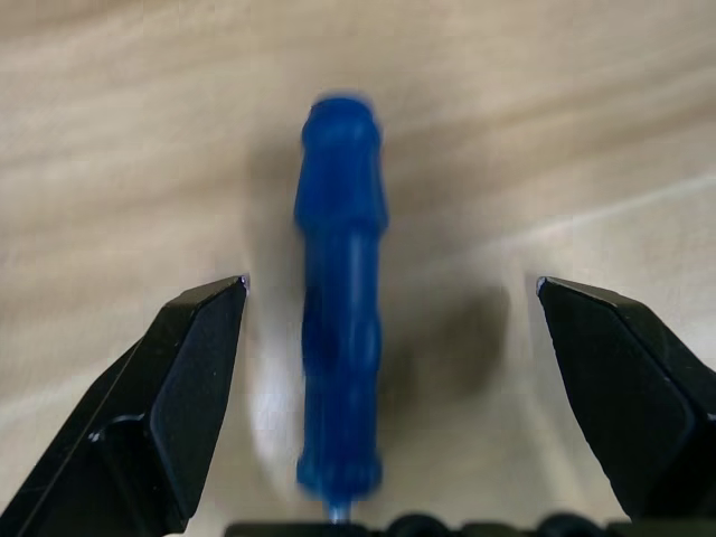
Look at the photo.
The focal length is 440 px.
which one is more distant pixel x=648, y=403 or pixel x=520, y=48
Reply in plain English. Farther: pixel x=520, y=48
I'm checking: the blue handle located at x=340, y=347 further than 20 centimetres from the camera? No
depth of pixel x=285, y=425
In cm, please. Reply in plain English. I'd say 10.6 centimetres.
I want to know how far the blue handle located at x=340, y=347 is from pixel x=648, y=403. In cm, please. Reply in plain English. I get 5.5 centimetres.
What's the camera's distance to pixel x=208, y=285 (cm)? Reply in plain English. Maybe 9.1 centimetres.
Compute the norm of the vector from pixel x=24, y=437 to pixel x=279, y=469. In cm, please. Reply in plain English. Around 6.1 centimetres, point to point.
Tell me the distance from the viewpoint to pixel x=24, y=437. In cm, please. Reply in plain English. That's 10.3 centimetres.
